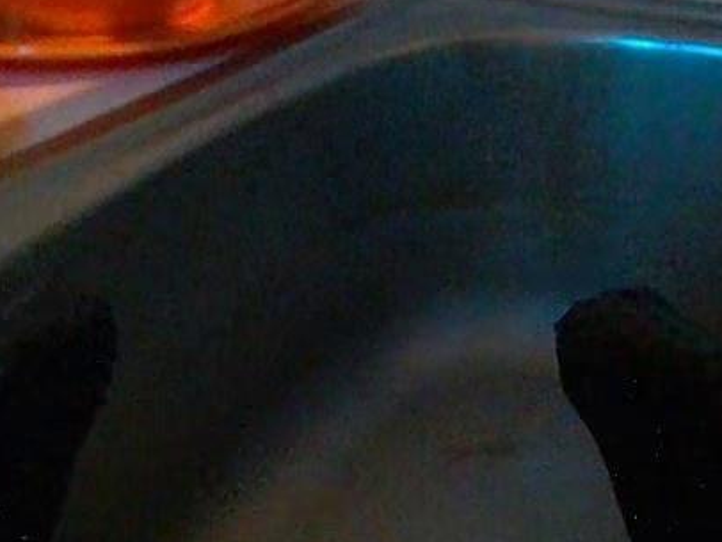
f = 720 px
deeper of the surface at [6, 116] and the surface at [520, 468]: surface at [520, 468]
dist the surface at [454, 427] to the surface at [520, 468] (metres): 0.034
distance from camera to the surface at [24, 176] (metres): 0.216
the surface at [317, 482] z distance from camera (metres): 0.309
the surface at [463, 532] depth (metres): 0.296
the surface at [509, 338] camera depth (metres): 0.363
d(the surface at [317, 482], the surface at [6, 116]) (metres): 0.193
